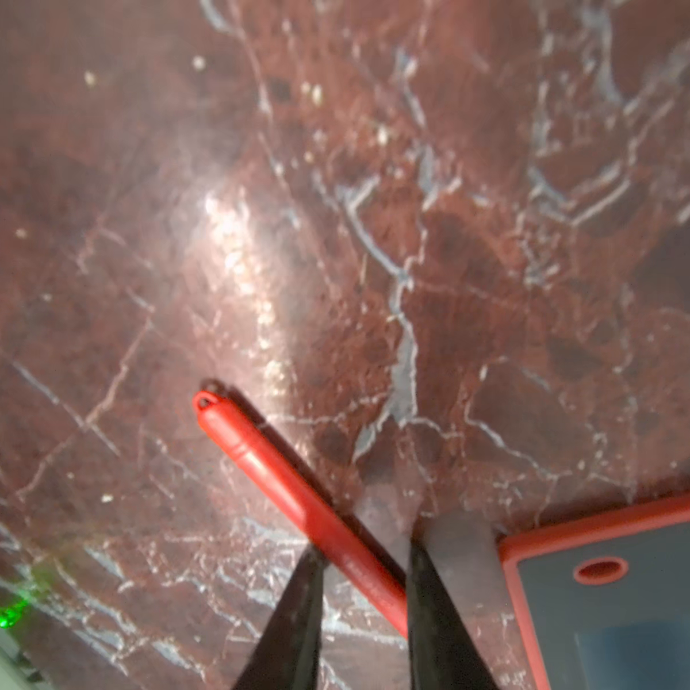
Verify: TCP axis passes within 0.019 meters of the thin red stylus.
No
